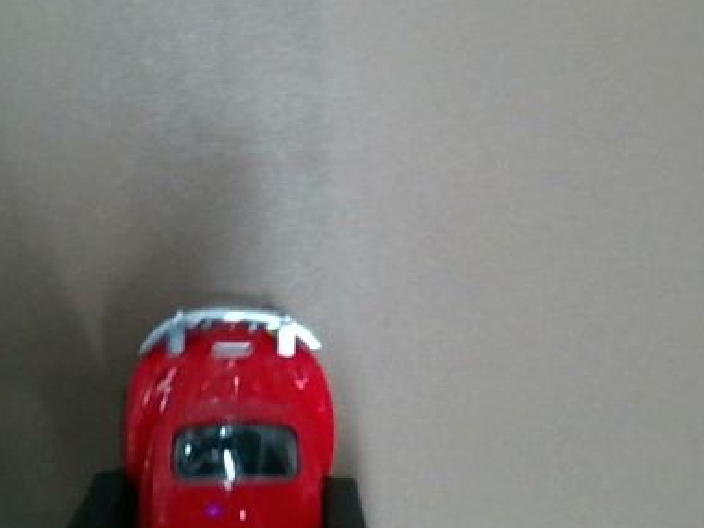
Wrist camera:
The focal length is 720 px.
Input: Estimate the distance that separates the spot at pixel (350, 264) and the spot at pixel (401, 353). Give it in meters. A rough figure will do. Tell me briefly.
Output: Roughly 0.03 meters.
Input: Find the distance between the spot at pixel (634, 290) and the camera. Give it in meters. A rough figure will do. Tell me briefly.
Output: Roughly 0.20 meters.
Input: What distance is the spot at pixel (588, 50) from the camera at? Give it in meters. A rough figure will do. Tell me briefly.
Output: Its depth is about 0.19 meters.
